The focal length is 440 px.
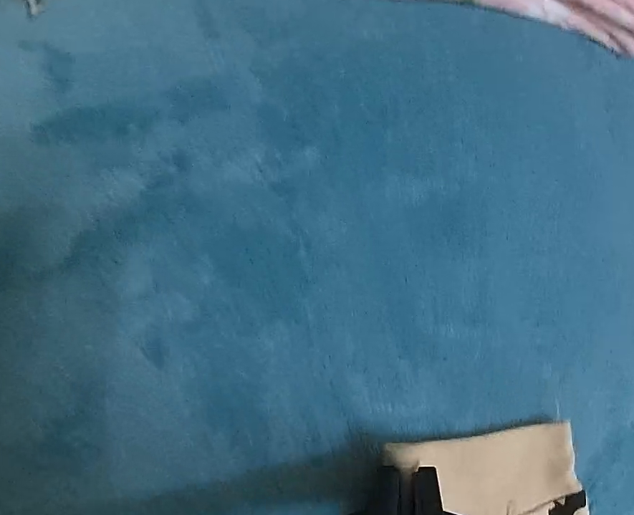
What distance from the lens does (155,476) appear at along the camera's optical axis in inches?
4.71

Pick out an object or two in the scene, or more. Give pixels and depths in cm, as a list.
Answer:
- car-print pyjama pants [489, 481]: 14.2 cm

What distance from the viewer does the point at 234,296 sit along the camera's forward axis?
0.142 meters

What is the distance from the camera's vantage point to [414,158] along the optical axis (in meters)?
0.178

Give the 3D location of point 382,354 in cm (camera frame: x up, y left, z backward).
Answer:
(-3.4, -2.3, -15.4)

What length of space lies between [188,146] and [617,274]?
0.755 feet

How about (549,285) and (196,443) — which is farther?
(549,285)

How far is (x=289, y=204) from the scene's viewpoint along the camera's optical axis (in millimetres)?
155

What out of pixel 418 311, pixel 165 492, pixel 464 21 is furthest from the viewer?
pixel 464 21

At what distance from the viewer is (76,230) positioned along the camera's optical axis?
130 mm

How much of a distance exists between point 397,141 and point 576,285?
4.60 inches

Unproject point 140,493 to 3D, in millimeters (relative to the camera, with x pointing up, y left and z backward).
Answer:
(-69, 58, -117)

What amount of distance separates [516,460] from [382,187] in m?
0.121

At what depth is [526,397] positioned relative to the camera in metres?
0.171

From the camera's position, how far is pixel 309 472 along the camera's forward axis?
0.443ft

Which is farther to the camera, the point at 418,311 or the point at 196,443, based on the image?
the point at 418,311

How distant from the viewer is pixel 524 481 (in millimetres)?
145

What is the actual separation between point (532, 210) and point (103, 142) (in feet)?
0.614
